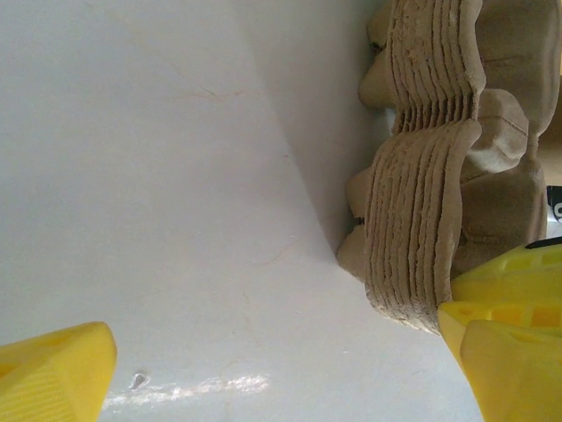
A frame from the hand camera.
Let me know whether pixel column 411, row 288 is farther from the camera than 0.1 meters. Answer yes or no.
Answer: yes
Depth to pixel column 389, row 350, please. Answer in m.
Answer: 0.249 meters
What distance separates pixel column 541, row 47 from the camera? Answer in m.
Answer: 0.203 meters
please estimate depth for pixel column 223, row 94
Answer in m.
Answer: 0.173 meters
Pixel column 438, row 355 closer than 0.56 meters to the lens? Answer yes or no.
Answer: yes
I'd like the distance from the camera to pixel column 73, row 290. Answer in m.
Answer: 0.138 meters
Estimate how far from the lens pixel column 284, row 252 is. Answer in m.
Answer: 0.195 meters
